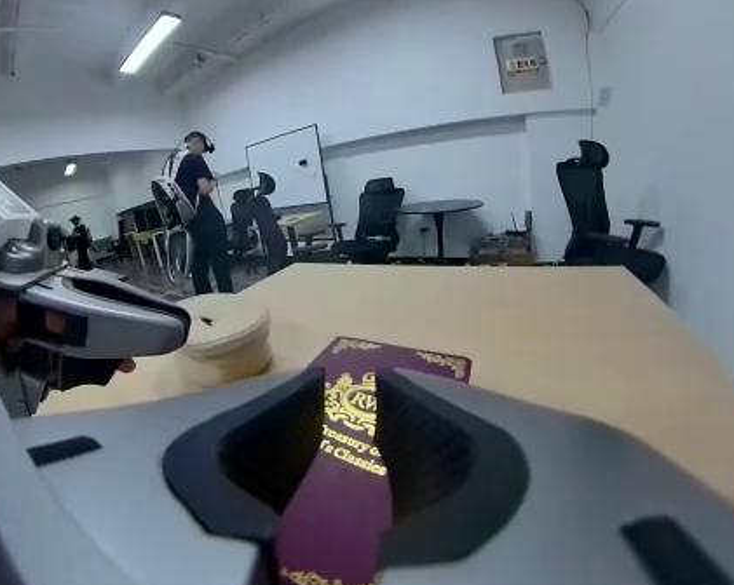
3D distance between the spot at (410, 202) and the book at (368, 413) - 268.4 centimetres
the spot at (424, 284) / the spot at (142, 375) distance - 61.3 centimetres
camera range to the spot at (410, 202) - 264.2 centimetres
